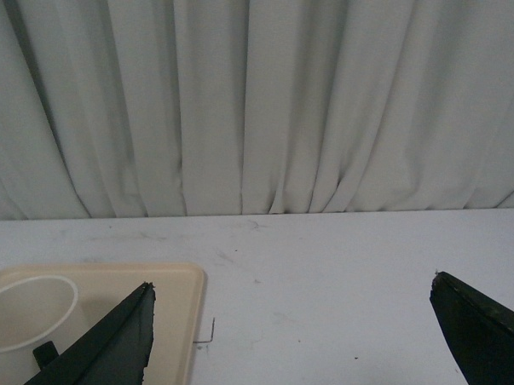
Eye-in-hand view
<question>In this picture, the plate located at (184, 333) is left of the gripper or right?</question>
<answer>Looks like left.</answer>
<question>Along the approach axis only, how far from the fingertips to the plate located at (184, 333), in metres?</question>
<answer>The plate located at (184, 333): 0.193 m.</answer>
<question>in gripper frame, up/down to the plate located at (184, 333), in metres?</question>
<answer>That's 0.255 m down, gripper frame.</answer>
